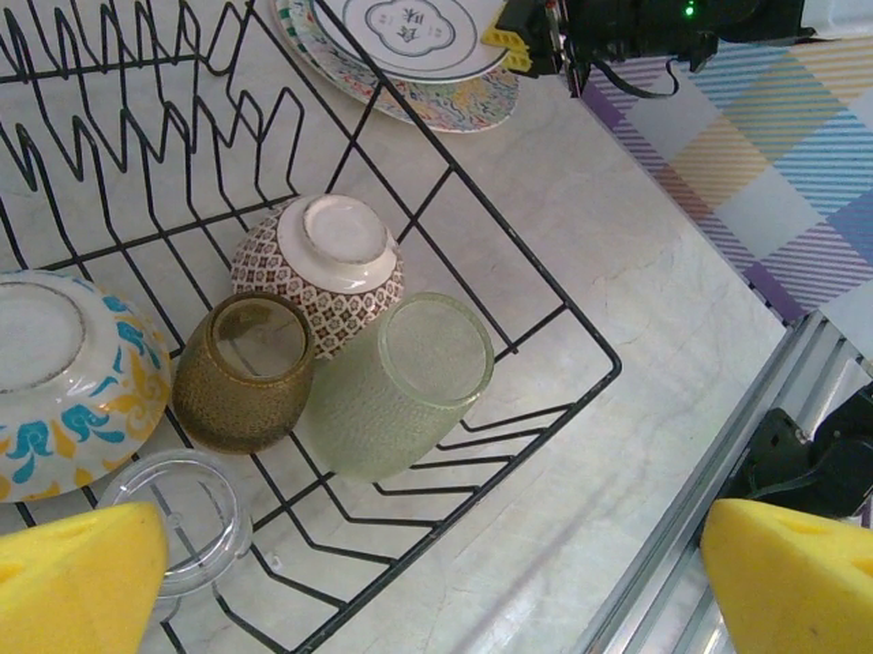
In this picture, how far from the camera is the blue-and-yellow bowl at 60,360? Estimated at 23.2 cm.
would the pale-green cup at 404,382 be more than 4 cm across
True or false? True
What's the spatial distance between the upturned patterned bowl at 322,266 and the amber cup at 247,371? Best guess: 8.7 cm.
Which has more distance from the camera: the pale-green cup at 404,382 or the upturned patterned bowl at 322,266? The farther one is the upturned patterned bowl.
